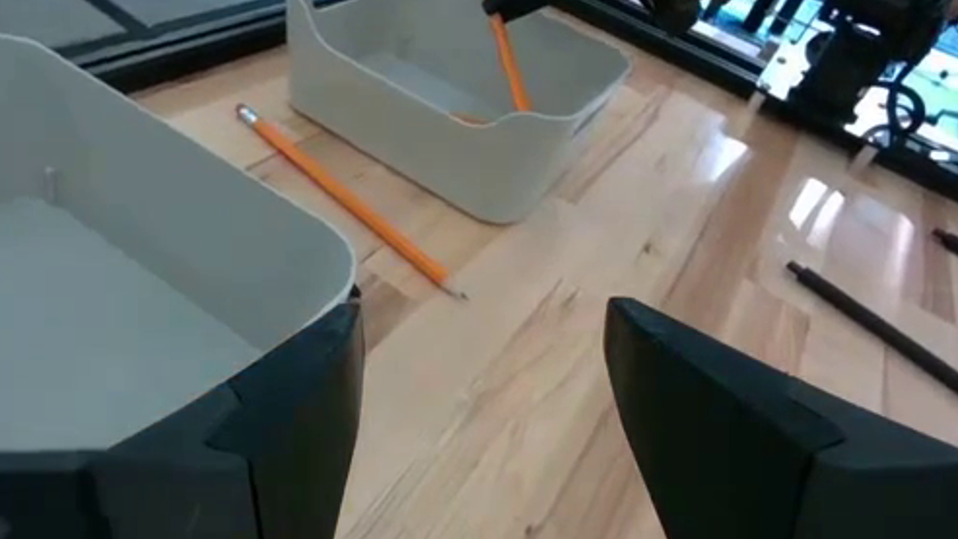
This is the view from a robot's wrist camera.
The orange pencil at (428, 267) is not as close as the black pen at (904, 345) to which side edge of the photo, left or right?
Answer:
right
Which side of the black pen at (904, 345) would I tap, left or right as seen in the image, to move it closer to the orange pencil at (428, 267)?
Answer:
right
